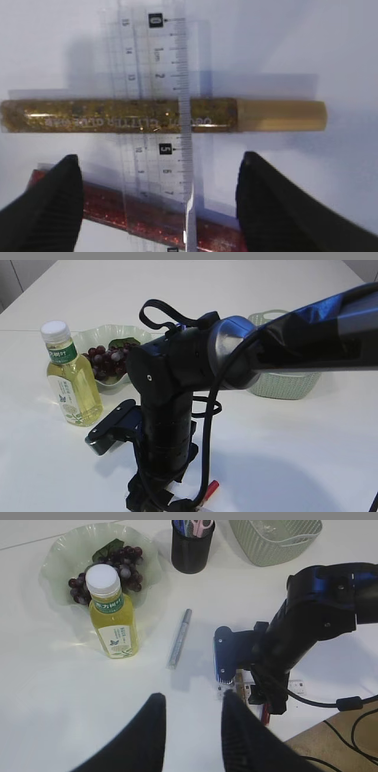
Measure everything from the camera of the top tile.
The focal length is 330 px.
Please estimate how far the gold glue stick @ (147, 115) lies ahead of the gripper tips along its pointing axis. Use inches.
0.6 in or so.
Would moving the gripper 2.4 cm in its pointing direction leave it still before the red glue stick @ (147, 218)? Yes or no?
no
